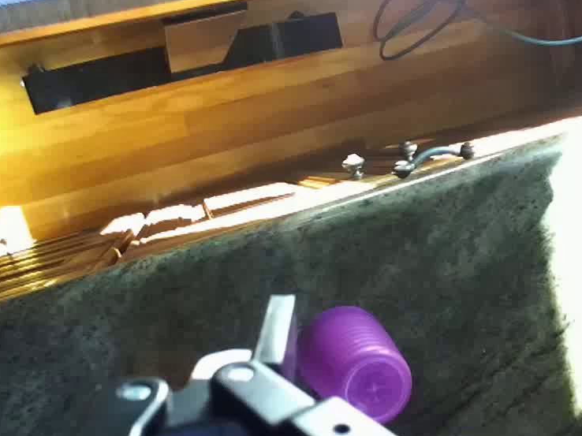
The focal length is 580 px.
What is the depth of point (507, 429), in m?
0.527
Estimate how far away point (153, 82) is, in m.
1.127
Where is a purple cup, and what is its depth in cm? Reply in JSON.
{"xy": [354, 367], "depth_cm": 38.8}
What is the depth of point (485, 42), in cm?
141.3
